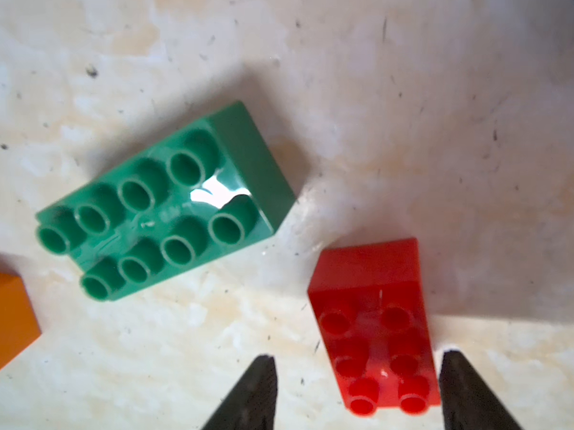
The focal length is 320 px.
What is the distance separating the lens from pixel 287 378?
0.14 metres

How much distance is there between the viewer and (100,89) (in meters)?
0.11

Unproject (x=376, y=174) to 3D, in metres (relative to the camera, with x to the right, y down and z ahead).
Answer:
(0.026, -0.011, 0.091)

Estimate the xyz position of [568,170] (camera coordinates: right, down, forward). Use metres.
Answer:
(0.076, -0.011, 0.074)

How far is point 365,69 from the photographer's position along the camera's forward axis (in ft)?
0.26

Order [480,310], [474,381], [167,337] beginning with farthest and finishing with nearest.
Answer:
1. [167,337]
2. [480,310]
3. [474,381]

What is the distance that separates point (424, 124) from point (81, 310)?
0.15 metres

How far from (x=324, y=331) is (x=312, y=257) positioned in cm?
2.7

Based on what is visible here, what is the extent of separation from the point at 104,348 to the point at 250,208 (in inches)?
4.73

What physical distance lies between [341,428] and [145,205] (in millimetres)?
125

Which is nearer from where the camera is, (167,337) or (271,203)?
(271,203)

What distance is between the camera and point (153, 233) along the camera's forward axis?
0.10m

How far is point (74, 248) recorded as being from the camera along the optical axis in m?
0.10

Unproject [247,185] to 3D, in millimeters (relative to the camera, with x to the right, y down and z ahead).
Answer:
(-9, -7, 82)

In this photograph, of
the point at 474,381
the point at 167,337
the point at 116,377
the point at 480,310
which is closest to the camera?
the point at 474,381

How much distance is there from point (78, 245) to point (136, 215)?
21 mm

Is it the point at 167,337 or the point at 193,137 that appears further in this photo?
the point at 167,337

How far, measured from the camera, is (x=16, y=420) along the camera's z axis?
0.705ft

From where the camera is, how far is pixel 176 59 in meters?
0.09

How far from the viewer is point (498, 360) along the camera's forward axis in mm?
107

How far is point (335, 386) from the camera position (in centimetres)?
13.7

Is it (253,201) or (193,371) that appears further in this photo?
(193,371)

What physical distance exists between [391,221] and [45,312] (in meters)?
0.15
